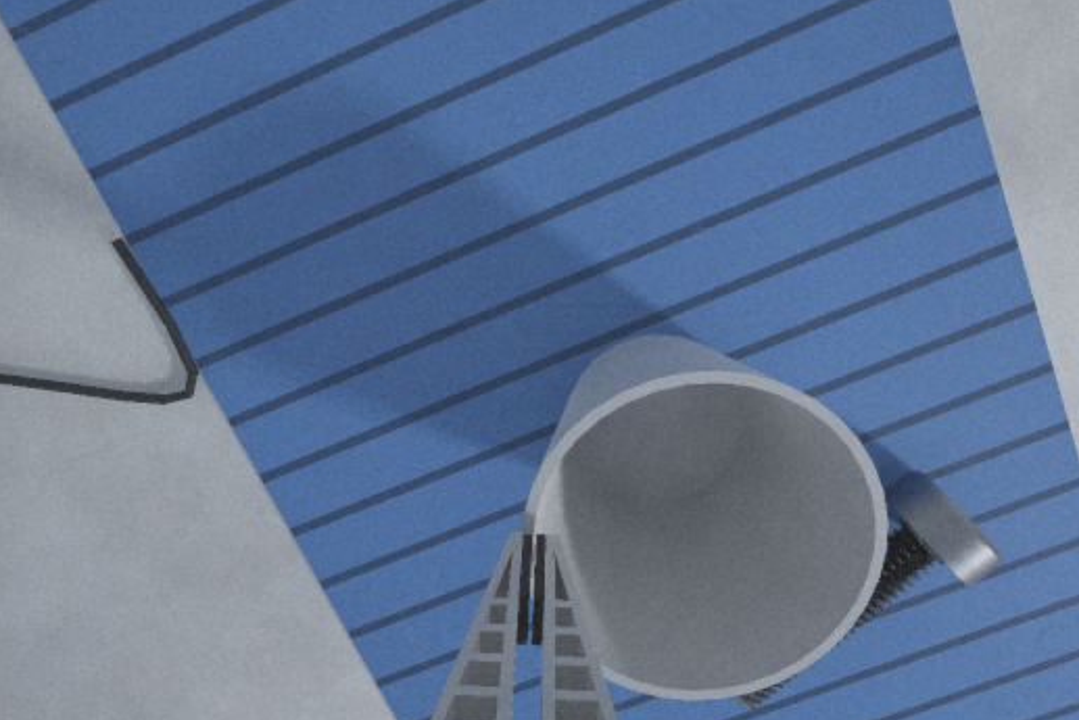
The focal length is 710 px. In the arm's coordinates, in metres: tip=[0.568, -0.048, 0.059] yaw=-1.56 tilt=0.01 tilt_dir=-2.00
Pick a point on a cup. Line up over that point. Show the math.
Cup: pixel (706, 520)
Going straight down, the gripper lands at: (533, 548)
Gap right in the image ~ 0.059 m
Gap up in the image ~ -0.025 m, ignoring height (the point only appears above the landing spot because of the viewpoint)
Image right, in the arm's axes = (cos(yaw), sin(yaw)) = (cos(-1.56), sin(-1.56)) = (0.011, -1.000)
Image up, in the arm's axes = (-sin(yaw), cos(yaw)) = (1.000, 0.011)
Move = gap right * image right + gap up * image up = 0.059 * (0.011, -1.000) + (-0.025) * (1.000, 0.011) = (-0.024, -0.059) m
Goal = tip + move = (0.568, -0.048) + (-0.024, -0.059) = (0.544, -0.107) m
Length of the move = sqrt((-0.024)**2 + (-0.059)**2) = 0.064 m
Already lined up (within 0.02 m)? 0.064 >= 0.02, so no
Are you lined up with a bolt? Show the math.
Bolt: pixel (915, 547)
Going straight down, the gripper lands at: (533, 548)
Gap right in the image ~ 0.129 m
Gap up in the image ~ -0.029 m
Image right, in the arm's axes = (cos(yaw), sin(yaw)) = (cos(-1.56), sin(-1.56)) = (0.011, -1.000)
Image up, in the arm's axes = (-sin(yaw), cos(yaw)) = (1.000, 0.011)
Move = gap right * image right + gap up * image up = 0.129 * (0.011, -1.000) + (-0.029) * (1.000, 0.011) = (-0.028, -0.129) m
Goal = tip + move = (0.568, -0.048) + (-0.028, -0.129) = (0.540, -0.177) m
Length of the move = sqrt((-0.028)**2 + (-0.129)**2) = 0.132 m
Lined up (within 0.02 m)? 0.132 >= 0.02, so no
